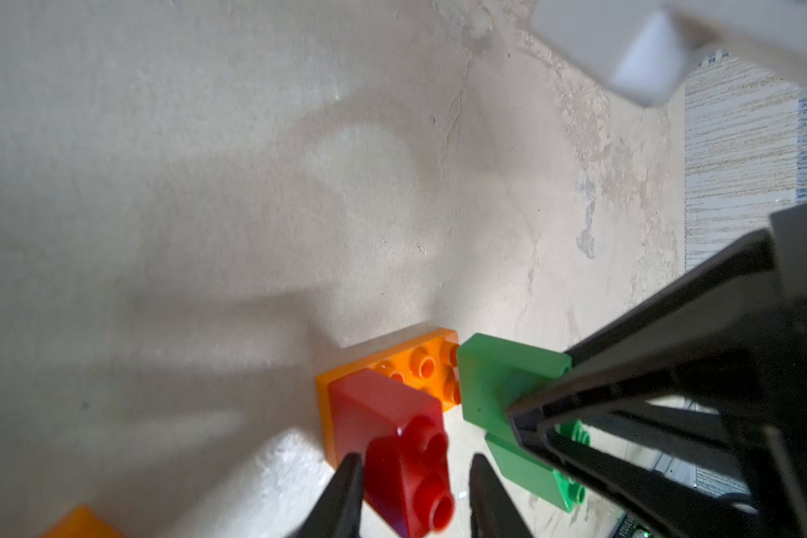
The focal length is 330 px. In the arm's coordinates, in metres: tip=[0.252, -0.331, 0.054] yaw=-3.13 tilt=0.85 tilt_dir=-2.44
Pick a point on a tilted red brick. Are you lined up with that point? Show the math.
Tilted red brick: at (386, 407)
Spot straight below the gripper: (419, 471)
Error right in the image: about -0.011 m
Error up in the image: about 0.019 m
Image right, in the arm's axes = (cos(yaw), sin(yaw)) = (cos(-3.13), sin(-3.13)) = (-1.000, -0.012)
Image up, in the arm's axes = (-sin(yaw), cos(yaw)) = (0.012, -1.000)
Move = error right * image right + error up * image up = -0.011 * (-1.000, -0.012) + 0.019 * (0.012, -1.000) = (0.011, -0.019) m
Goal = tip + move = (0.252, -0.331) + (0.011, -0.019) = (0.263, -0.350) m
Distance to move = sqrt(0.011^2 + (-0.019)^2) = 0.022 m
Lined up (within 0.02 m)? 0.022 >= 0.02, so no
